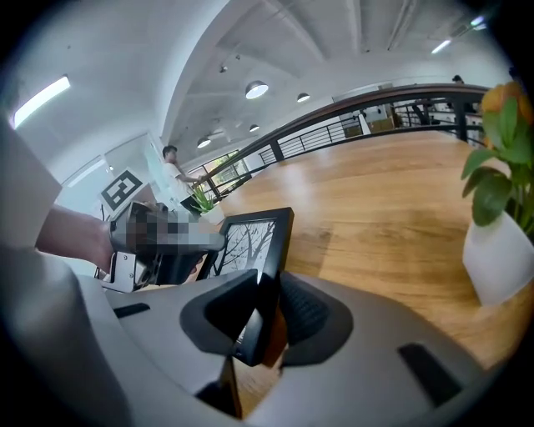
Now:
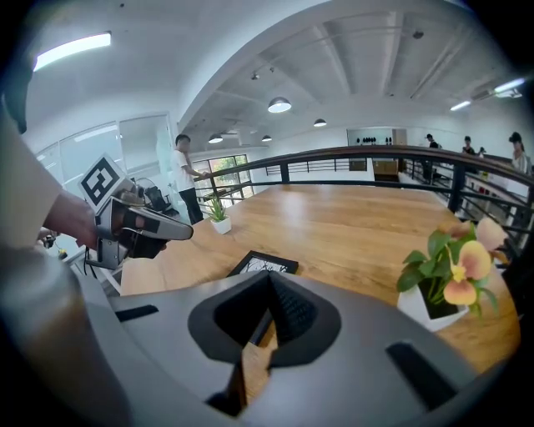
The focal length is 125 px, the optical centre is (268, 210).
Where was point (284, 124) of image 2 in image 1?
[267, 109]
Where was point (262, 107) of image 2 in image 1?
[240, 97]
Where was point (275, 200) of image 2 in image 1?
[272, 177]
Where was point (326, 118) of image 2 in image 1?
[308, 91]
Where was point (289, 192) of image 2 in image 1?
[285, 166]
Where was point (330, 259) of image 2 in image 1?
[348, 217]
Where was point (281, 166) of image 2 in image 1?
[272, 145]
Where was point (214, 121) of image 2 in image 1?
[197, 125]
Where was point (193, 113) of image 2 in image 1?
[173, 123]
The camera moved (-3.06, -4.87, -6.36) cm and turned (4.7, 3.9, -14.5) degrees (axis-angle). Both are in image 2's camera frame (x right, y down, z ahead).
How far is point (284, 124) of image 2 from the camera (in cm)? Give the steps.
Match in image 1: (267, 109)
Lens distortion: too large to triangulate
Estimated depth ≈ 503.1 cm
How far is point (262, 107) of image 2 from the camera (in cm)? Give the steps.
Match in image 1: (240, 97)
Lens distortion: too large to triangulate
Estimated depth ≈ 370.3 cm
